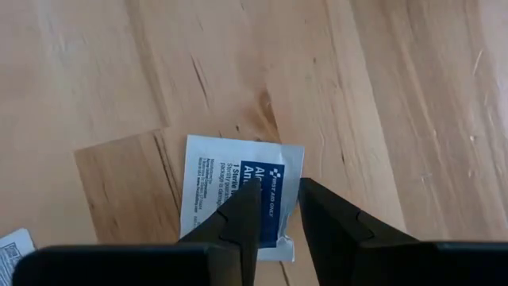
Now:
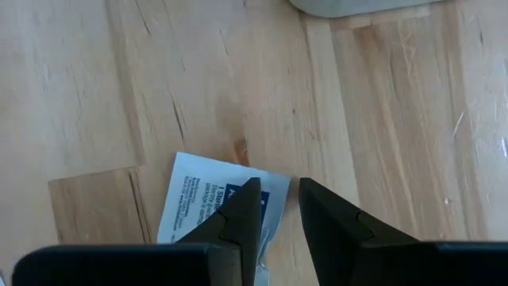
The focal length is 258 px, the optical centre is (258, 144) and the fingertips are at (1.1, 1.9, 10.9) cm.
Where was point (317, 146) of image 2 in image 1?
[339, 93]
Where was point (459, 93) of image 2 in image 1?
[476, 31]
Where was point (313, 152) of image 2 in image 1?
[337, 99]
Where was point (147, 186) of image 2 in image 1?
[173, 148]
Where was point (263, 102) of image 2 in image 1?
[283, 54]
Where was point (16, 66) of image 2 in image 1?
[30, 38]
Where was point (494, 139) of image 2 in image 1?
out of view
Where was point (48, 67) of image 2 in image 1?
[63, 36]
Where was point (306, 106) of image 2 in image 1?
[326, 55]
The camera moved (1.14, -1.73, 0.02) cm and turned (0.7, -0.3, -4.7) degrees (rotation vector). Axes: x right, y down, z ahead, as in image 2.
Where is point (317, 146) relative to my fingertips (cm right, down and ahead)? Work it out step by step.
Same point in image 1: (339, 93)
Lens distortion: small
With the camera's turn undone = (339, 93) rotated by (-0.7, 0.3, 4.7) degrees = (344, 103)
Parallax in y = 103 − 146 = -43 px
Pixels from centre = 103 − 144 = -41 px
Depth = (focal length × move down − pixels from centre × move ahead) / parallax = (258 × (-1.73) − (-41) × 0.02) / (-43) = (-446.34 − (-0.82)) / (-43) = -445.52 / (-43) = 10.4 cm
Right of the camera = (x − centre x) × depth / focal length = (317 − 258) × 10.4 / 258 = 2.4 cm
Down from the camera = (y − centre y) × depth / focal length = (146 − 144) × 10.4 / 258 = 0.1 cm
Offset = (right, down, depth) − fingertips = (2.4, 0.1, 10.4) − (1.1, 1.9, 10.9) = (1.3, -1.8, -0.5) cm
Would closing now pinch that exact spot? no
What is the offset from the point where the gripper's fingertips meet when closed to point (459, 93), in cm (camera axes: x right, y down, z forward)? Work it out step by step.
Same point in image 1: (476, 31)
Lens distortion: small
With the camera's turn undone = (476, 31) rotated by (-0.7, 0.3, 4.7) degrees = (486, 52)
Parallax in y = 52 − 93 = -41 px
Pixels from centre = 52 − 144 = -92 px
Depth = (focal length × move down − pixels from centre × move ahead) / parallax = (258 × (-1.73) − (-92) × 0.02) / (-41) = (-446.34 − (-1.84)) / (-41) = -444.5 / (-41) = 10.8 cm
Right of the camera = (x − centre x) × depth / focal length = (459 − 258) × 10.8 / 258 = 8.4 cm
Down from the camera = (y − centre y) × depth / focal length = (93 − 144) × 10.8 / 258 = -2.1 cm
Offset = (right, down, depth) − fingertips = (8.4, -2.1, 10.8) − (1.1, 1.9, 10.9) = (7.3, -4.0, -0.1) cm
Would closing now pinch that exact spot? no
